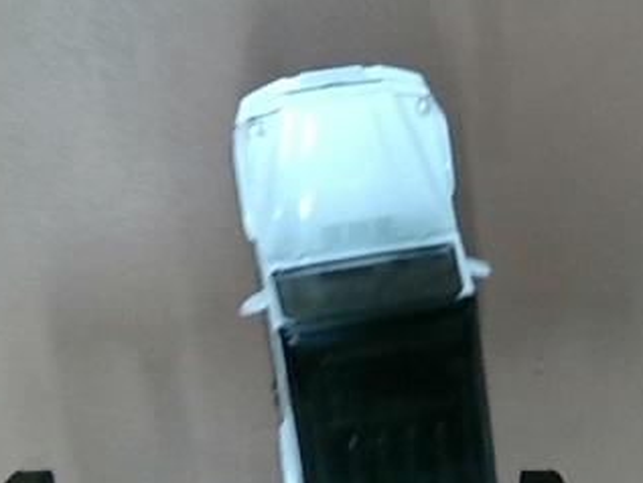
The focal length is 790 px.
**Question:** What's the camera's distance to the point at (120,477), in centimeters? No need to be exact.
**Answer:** ~22cm.

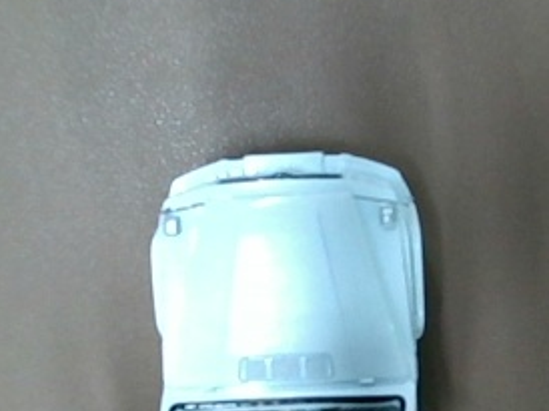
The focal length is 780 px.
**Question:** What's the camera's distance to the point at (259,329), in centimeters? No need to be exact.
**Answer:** ~14cm.

